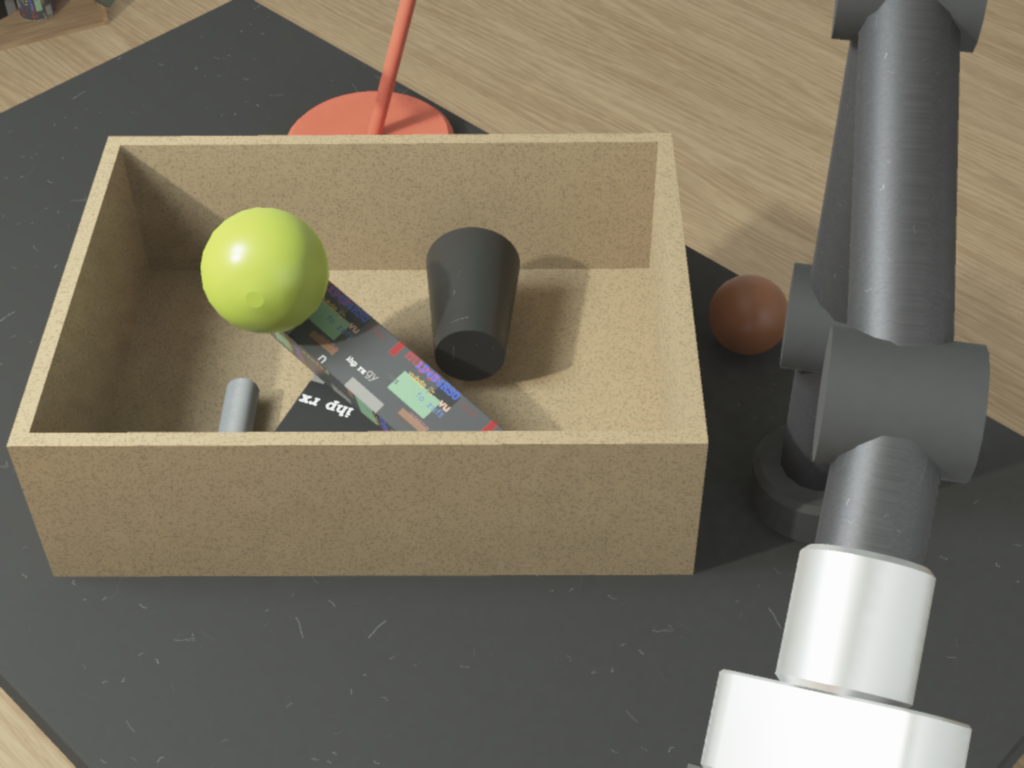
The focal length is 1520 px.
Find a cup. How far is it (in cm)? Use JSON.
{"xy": [471, 300], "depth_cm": 103.5}
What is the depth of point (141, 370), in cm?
107.8
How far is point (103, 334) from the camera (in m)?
1.029
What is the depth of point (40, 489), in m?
0.893
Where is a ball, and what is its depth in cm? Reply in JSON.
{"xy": [748, 314], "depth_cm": 104.7}
